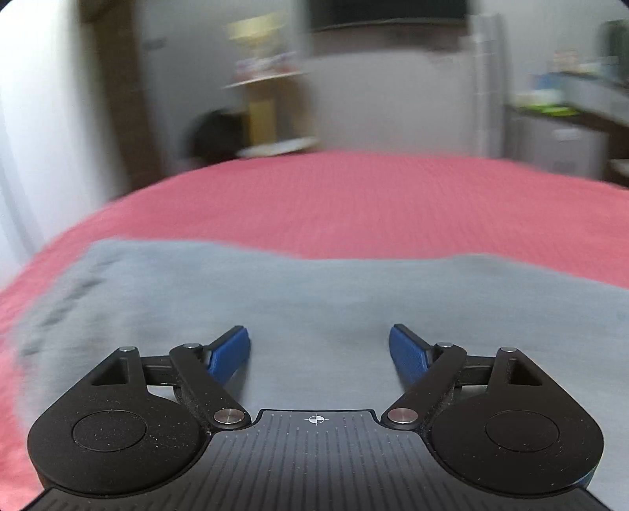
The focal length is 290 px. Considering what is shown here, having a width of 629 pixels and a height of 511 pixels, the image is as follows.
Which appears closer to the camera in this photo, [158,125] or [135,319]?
[135,319]

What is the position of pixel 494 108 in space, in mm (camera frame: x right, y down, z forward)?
(930, -821, 1170)

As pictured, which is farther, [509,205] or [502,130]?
[502,130]

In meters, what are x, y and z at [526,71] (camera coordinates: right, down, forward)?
(1.200, -1.110, 1.074)

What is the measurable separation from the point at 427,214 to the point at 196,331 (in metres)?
0.25

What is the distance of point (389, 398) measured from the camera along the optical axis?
0.367 ft

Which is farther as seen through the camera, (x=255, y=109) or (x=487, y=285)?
(x=255, y=109)

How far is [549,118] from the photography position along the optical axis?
3.046 feet

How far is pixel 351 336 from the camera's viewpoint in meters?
0.14

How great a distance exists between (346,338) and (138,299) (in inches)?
5.64

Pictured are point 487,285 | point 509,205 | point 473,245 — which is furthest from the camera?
point 509,205

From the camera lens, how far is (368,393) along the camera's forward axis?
0.12 metres

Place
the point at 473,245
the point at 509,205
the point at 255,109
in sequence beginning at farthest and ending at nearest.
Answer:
the point at 255,109 → the point at 509,205 → the point at 473,245

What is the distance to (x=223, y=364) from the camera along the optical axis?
104mm

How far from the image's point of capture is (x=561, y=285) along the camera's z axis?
0.13 metres

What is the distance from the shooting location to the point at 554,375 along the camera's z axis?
99mm

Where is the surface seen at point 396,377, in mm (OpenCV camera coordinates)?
(35, 51, 120)

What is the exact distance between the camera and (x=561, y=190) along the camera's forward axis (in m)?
0.31

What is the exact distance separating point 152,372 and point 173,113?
2.50 meters

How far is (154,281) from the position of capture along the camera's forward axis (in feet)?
0.61

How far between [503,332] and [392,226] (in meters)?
0.17

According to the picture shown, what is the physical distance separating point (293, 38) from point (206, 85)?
72.3 centimetres

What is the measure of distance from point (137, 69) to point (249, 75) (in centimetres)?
140.1
